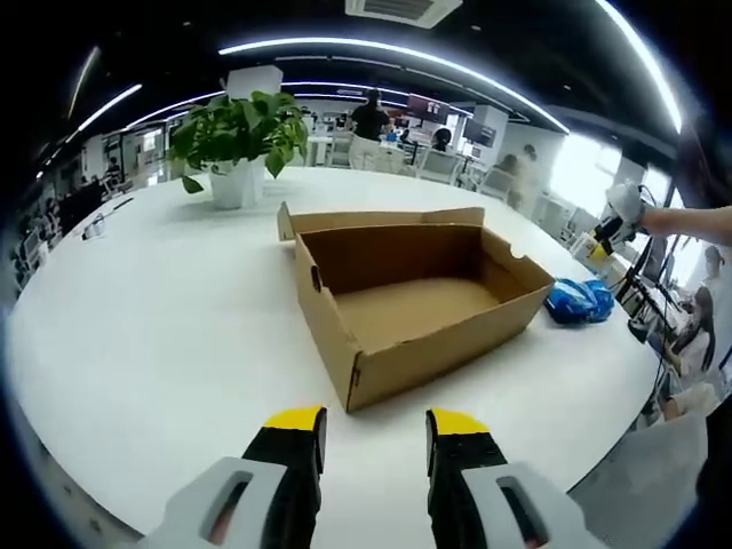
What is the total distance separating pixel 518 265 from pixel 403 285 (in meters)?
0.175

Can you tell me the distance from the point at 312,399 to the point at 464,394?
0.480 feet

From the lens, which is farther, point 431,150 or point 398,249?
point 431,150

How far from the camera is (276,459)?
61 millimetres

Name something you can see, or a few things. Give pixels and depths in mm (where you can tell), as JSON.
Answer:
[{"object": "large round white table", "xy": [150, 332]}, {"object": "blue soft pack", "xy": [581, 301], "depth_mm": 322}, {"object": "open cardboard box", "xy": [412, 300], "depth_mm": 314}, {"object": "potted plant", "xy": [238, 143], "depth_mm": 353}]

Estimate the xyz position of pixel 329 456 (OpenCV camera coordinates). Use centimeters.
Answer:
(-3.6, 12.3, 15.3)

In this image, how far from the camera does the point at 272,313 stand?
0.258 meters

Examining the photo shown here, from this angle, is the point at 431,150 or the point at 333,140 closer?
the point at 431,150

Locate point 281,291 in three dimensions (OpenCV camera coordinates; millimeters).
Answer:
(-120, -7, 290)

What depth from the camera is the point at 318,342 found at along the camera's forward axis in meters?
0.222

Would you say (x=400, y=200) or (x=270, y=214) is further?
(x=400, y=200)

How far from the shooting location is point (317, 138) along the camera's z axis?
103.30 inches

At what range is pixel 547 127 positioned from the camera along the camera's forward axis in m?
3.053

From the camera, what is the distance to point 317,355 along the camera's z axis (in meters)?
0.227

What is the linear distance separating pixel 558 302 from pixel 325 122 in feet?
18.621

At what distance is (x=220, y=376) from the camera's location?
0.183 m

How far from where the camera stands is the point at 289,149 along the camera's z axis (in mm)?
460

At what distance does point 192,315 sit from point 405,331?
10.20 inches
